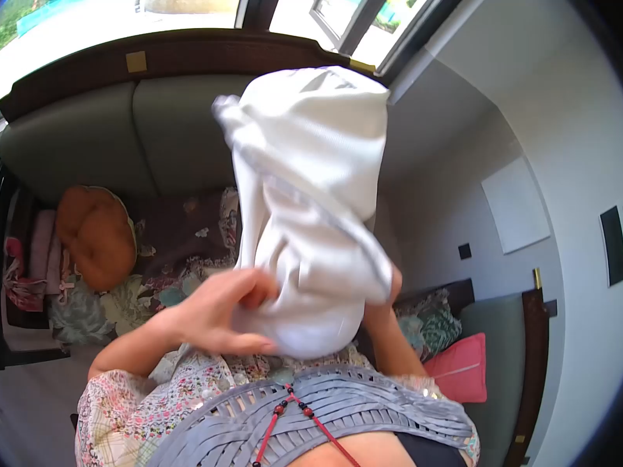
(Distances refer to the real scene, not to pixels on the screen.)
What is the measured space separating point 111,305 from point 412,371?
36.18 inches

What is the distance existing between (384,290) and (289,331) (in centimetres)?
10.0

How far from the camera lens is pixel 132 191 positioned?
70.1cm

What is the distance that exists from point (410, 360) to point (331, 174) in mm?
319

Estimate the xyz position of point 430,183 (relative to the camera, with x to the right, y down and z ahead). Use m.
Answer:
(0.689, -0.284, 1.231)

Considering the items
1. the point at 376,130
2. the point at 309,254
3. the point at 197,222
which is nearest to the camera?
the point at 309,254

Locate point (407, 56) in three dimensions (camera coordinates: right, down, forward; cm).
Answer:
(38.6, -66.5, 66.8)

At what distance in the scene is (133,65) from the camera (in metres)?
0.387

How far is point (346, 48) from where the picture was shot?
732 mm

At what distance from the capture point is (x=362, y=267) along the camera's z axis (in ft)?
0.696

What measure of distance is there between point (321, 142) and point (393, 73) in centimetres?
80.4

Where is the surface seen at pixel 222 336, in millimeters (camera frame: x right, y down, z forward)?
(-81, 97, 198)

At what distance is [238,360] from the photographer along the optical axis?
0.220 m

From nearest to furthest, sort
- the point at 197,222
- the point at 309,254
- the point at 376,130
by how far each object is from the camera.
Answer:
the point at 309,254 < the point at 376,130 < the point at 197,222

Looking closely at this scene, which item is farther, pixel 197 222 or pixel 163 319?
pixel 197 222

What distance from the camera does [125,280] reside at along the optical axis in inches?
25.73

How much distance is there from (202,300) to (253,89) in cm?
34.4

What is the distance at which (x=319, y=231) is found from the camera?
21.2 centimetres

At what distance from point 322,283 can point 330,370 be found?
0.106m

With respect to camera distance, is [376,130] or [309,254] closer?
[309,254]

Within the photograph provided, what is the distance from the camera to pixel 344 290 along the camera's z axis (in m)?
0.210

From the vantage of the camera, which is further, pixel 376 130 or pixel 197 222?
pixel 197 222

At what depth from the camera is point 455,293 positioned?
1.237 meters
